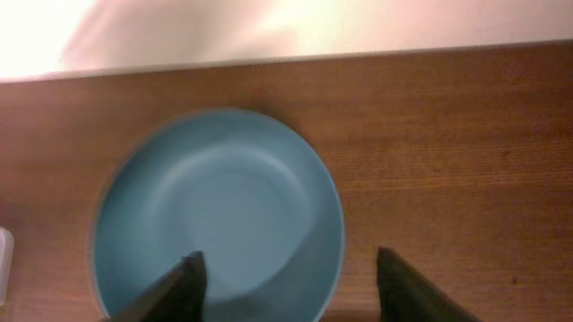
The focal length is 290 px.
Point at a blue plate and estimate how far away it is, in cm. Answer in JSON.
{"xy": [221, 191], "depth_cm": 28.5}
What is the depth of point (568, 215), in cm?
25.0
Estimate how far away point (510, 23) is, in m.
0.269
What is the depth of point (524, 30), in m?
0.277
